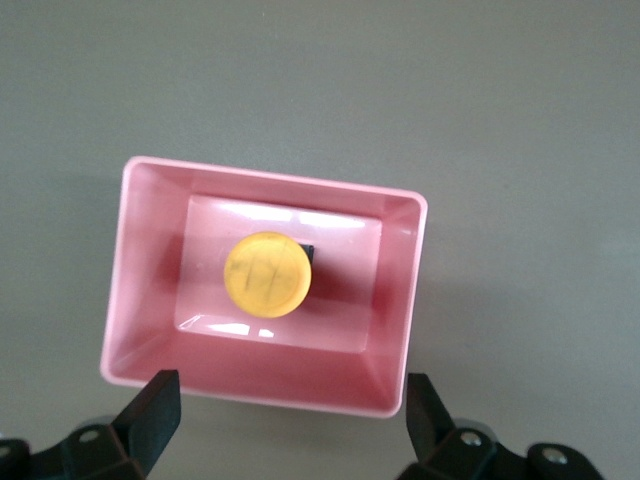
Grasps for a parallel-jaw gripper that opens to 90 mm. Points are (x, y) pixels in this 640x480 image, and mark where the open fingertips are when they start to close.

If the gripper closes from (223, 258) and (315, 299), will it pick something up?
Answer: Yes

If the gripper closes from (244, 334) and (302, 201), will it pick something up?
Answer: Yes

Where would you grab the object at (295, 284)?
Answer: [[234, 225], [313, 312]]

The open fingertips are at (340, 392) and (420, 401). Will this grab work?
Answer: No

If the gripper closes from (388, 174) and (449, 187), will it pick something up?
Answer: No

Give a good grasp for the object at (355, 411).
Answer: [[280, 213], [286, 162]]

